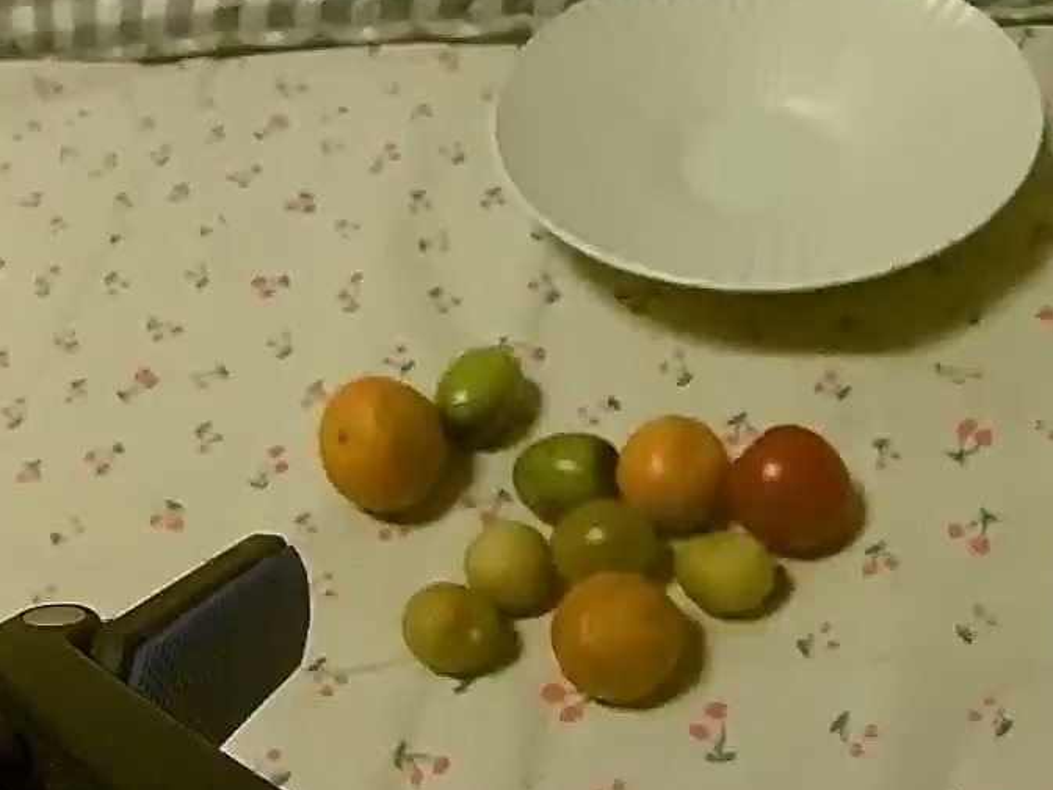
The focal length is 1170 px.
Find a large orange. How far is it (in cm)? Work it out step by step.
Location: (379, 434)
Opposite edges: (383, 378), (383, 514)
Span in pixels = 514 - 378 = 136 px
Physical span ≈ 4.3 cm
Distance = focal length · physical span / span in pixels = 1170 · 4.3 / 136 = 37.0 cm
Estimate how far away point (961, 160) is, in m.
0.437
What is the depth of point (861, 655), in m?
0.317
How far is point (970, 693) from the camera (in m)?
0.305
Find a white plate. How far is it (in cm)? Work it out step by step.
Location: (729, 123)
Opposite edges: (495, 124), (1042, 124)
Span in pixels = 1042 - 495 = 547 px
Physical span ≈ 20.9 cm
Distance = focal length · physical span / span in pixels = 1170 · 20.9 / 547 = 44.7 cm
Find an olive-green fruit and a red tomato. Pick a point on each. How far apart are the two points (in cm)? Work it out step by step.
Olive-green fruit: at (450, 626), depth ≈ 31.4 cm
Red tomato: at (788, 491), depth ≈ 33.6 cm
Offset across the image ≈ 10.3 cm
Depth offset = 33.6 - 31.4 = 2.2 cm
Straight-line distance = √(offset across the image² + depth offset²) = √(10.3² + 2.2²) = 10.5 cm
